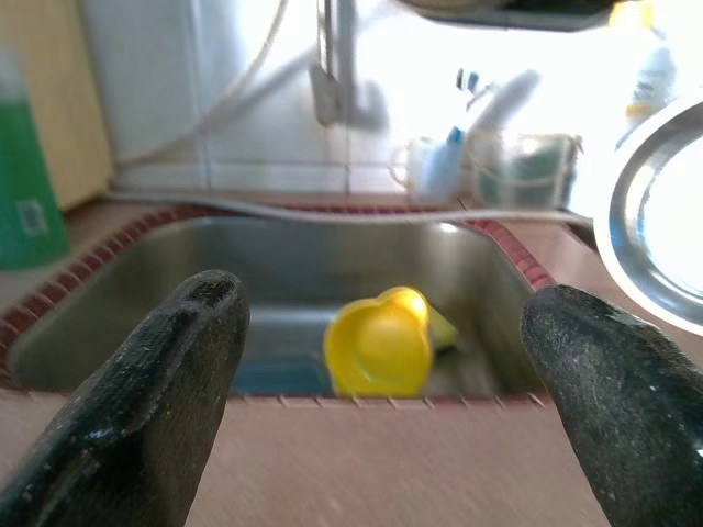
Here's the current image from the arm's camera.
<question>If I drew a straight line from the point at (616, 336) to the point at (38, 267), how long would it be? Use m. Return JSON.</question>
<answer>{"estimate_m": 0.441}</answer>
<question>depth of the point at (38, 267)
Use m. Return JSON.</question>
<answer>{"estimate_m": 0.377}</answer>
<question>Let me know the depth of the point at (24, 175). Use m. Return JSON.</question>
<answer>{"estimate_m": 0.353}</answer>
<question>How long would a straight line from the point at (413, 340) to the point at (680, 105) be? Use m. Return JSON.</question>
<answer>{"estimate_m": 0.277}</answer>
